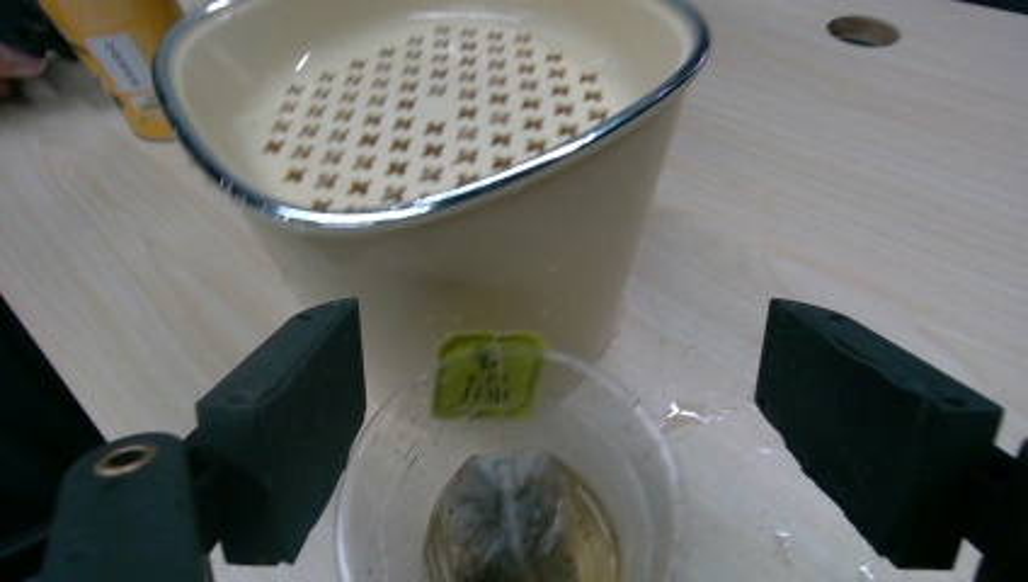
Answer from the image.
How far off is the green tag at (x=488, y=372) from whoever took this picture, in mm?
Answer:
About 133 mm from the camera.
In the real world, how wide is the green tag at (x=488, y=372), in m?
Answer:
roughly 0.026 m
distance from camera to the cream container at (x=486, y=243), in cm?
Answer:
It's 12.8 cm away.
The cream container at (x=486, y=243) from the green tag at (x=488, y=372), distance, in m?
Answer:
The distance is about 0.032 m.
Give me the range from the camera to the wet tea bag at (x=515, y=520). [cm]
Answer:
Close to 14.6 cm.
